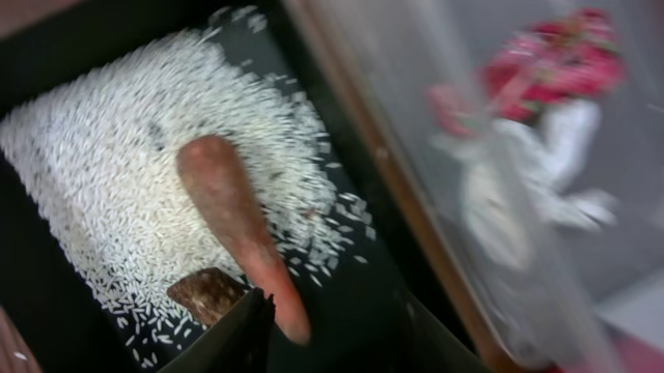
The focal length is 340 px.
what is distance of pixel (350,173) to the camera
About 208 millimetres from the camera.
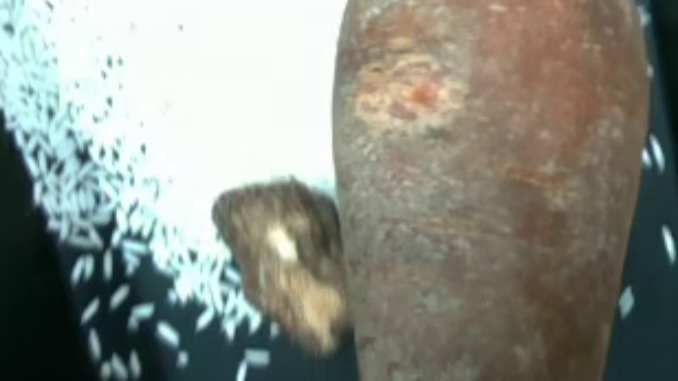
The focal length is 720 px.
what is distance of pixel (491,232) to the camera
About 65 millimetres from the camera.
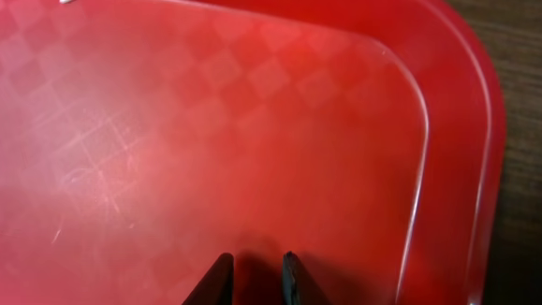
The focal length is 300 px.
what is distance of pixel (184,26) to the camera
About 110 millimetres from the camera.
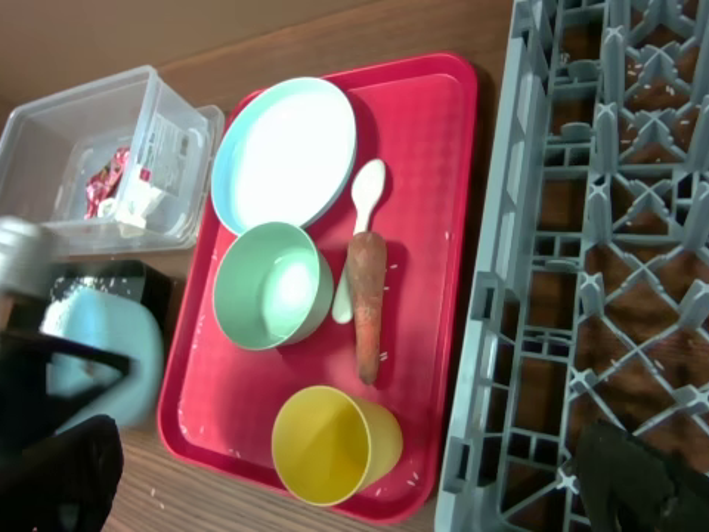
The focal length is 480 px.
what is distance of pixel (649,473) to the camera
About 74 millimetres from the camera.
